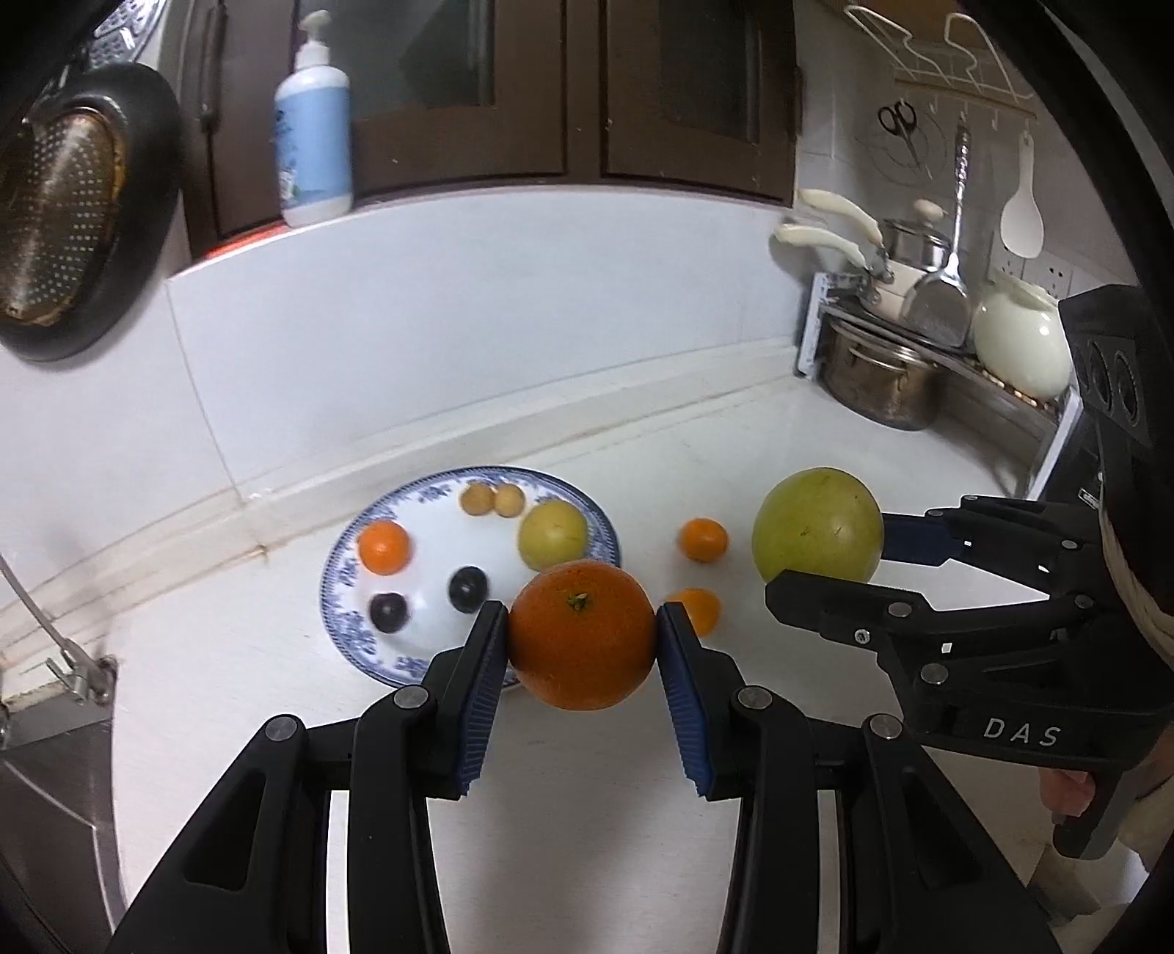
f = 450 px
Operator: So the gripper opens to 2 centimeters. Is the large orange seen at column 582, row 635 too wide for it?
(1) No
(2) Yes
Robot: 2
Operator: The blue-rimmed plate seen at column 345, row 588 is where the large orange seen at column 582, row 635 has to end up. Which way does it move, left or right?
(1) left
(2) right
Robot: 1
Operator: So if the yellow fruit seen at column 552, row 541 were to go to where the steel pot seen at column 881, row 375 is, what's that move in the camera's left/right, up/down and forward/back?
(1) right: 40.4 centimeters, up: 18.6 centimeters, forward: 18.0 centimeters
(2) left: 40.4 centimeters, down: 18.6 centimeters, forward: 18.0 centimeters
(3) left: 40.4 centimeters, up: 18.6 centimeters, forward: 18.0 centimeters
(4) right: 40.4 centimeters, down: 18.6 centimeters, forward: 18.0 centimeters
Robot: 1
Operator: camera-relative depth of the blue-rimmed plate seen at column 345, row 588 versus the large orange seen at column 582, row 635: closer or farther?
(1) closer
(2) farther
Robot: 2
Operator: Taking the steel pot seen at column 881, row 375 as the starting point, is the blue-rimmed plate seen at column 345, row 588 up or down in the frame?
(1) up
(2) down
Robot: 2
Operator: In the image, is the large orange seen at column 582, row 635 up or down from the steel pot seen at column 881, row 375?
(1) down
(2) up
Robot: 1
